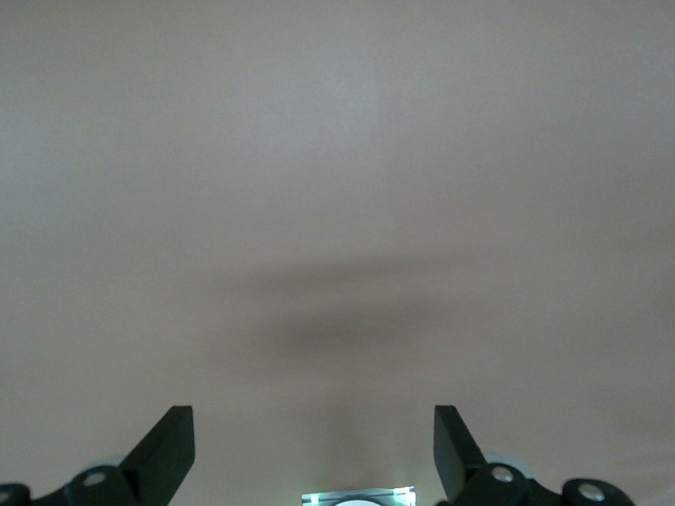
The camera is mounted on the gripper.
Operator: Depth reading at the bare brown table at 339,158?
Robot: 567 millimeters
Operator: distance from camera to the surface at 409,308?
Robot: 612 millimeters
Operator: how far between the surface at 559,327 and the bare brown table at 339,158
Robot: 415 millimeters
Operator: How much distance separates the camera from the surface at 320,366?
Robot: 631 millimeters
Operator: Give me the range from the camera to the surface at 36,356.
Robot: 627 millimeters
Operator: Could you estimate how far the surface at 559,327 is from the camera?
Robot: 614 millimeters
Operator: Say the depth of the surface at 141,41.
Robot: 536 millimeters
